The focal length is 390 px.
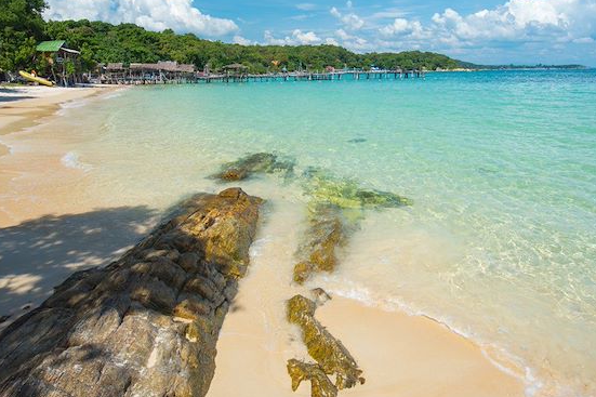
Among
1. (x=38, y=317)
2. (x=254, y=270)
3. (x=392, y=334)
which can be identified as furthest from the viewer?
(x=254, y=270)

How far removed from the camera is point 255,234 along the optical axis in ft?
25.7

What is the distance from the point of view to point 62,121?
23568mm

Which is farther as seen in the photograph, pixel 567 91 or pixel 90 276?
pixel 567 91

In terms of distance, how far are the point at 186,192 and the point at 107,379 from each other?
7402mm

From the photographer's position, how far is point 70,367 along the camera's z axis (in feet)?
10.5

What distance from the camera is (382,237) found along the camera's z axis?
7.73 meters

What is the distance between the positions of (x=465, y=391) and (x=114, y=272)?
162 inches

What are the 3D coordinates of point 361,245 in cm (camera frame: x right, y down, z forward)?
(121, 86, 741)

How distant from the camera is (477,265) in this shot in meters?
6.69

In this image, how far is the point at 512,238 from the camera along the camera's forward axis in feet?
24.9

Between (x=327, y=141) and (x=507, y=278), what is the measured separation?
1220 centimetres

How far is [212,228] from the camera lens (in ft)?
22.2

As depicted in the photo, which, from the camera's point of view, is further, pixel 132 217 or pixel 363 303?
pixel 132 217

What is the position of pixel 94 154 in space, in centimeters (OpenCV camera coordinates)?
(-759, -169, 1471)

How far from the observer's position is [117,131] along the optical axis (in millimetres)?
20293

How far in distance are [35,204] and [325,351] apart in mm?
7815

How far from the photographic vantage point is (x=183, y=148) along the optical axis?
15962 mm

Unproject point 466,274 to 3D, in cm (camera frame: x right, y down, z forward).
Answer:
(278, 123, 645)

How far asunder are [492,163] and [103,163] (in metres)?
13.1

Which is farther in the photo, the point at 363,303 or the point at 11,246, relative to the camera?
the point at 11,246

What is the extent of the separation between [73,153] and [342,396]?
47.4 ft

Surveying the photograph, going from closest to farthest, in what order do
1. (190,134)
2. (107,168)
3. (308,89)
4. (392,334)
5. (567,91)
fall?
(392,334) < (107,168) < (190,134) < (567,91) < (308,89)
